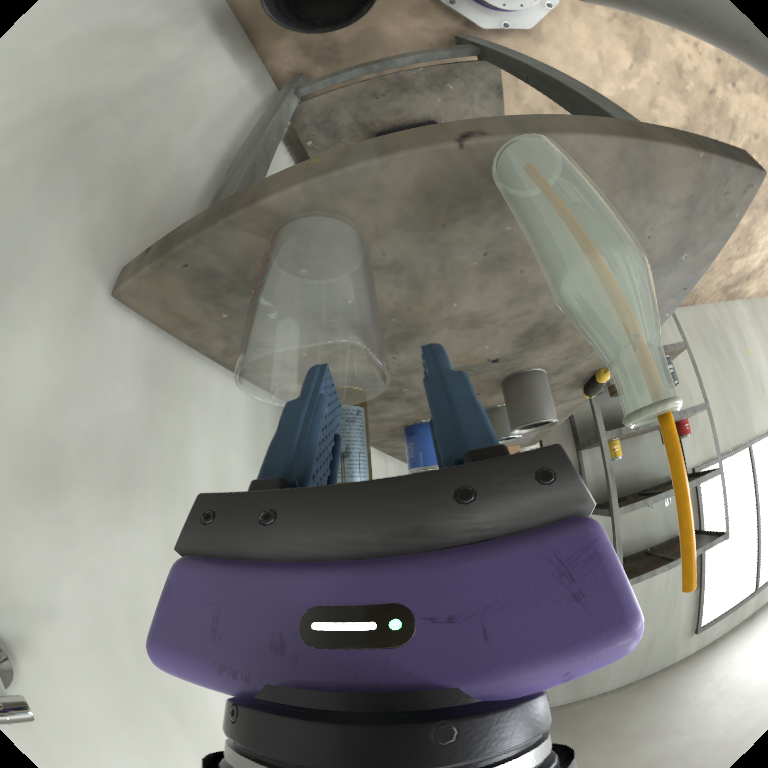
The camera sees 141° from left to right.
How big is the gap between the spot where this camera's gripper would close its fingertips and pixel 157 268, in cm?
21.2

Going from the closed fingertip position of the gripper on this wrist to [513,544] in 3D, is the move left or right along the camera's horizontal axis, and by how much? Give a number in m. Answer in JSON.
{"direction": "right", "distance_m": 0.025}

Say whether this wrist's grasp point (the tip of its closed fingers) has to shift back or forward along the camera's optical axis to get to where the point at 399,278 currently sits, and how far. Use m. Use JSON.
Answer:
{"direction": "forward", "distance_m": 0.103}

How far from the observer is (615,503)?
1224 mm

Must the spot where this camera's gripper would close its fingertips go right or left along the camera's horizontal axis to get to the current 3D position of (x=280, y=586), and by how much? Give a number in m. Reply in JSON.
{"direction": "left", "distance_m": 0.017}

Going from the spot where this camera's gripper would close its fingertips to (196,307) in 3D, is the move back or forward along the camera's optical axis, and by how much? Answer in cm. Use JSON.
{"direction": "forward", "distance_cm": 10.2}

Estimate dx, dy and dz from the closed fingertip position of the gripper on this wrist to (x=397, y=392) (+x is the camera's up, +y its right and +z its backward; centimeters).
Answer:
(-1.7, 2.5, -36.7)

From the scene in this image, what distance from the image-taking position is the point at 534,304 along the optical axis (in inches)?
11.85

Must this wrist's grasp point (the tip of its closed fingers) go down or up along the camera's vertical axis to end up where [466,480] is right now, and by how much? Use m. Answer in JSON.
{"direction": "down", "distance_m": 0.023}

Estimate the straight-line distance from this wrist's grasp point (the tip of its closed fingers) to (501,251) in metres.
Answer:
0.163

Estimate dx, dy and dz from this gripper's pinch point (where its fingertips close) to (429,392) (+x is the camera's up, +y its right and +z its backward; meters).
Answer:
(-0.006, 0.019, 0.042)

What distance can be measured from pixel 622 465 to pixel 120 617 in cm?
239.6

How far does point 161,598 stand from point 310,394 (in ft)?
0.304

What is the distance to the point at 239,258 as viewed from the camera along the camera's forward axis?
0.211m

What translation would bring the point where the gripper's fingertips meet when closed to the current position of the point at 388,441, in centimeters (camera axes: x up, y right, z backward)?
(-17.2, 1.6, -75.3)

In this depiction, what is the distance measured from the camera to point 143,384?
0.249 meters

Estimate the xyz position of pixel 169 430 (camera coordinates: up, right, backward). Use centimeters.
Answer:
(-4.9, -22.8, -27.4)

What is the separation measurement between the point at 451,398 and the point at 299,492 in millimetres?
59

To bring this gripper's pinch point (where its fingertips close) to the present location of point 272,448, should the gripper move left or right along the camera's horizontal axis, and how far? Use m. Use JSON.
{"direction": "left", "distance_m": 0.035}

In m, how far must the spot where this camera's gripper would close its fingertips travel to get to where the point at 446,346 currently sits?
0.244
